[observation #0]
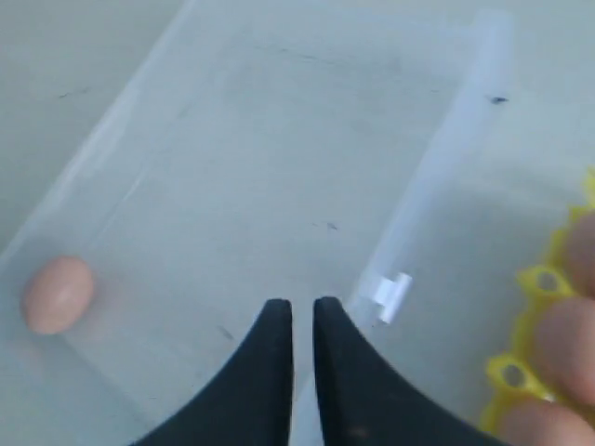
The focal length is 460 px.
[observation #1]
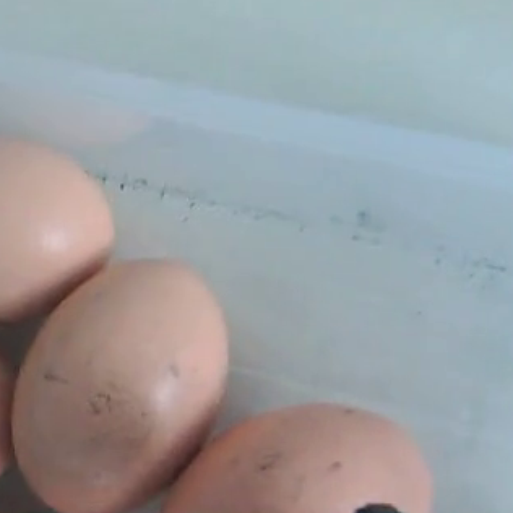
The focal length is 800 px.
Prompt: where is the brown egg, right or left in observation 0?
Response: Left.

